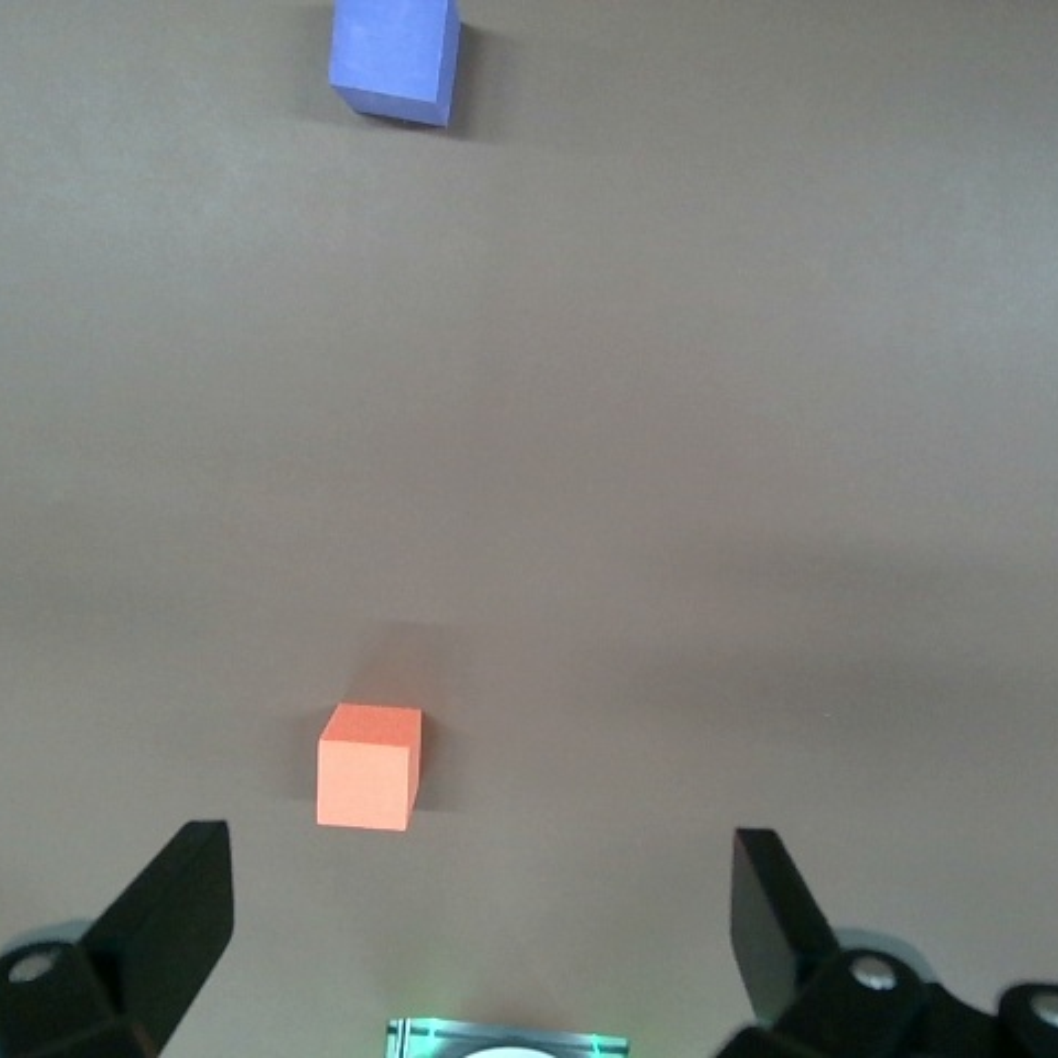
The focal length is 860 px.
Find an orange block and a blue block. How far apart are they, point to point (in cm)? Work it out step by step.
Orange block: at (371, 743), depth ≈ 56.5 cm
Blue block: at (395, 45), depth ≈ 45.3 cm
Difference across the image ≈ 40.3 cm
Depth difference = 56.5 − 45.3 = 11.2 cm
Straight-line distance = √(difference across the image² + depth difference²) = √(40.3² + 11.2²) = 41.8 cm
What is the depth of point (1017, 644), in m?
0.61
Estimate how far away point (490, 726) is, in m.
0.62
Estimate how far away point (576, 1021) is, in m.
0.69
